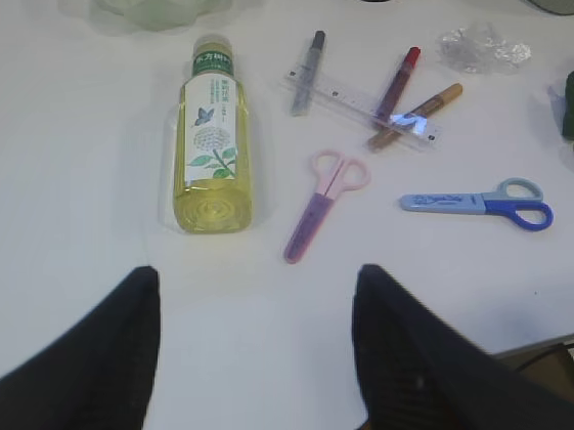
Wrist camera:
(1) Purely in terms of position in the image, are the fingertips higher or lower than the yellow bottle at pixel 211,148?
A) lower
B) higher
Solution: A) lower
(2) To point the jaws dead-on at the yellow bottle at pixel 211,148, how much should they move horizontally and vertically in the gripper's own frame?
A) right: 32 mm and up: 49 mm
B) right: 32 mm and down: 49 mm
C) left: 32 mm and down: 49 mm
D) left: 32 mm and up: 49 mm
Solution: C) left: 32 mm and down: 49 mm
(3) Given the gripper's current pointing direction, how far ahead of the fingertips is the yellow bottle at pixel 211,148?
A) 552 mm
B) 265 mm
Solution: B) 265 mm
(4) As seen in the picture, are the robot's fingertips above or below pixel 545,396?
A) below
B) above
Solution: B) above
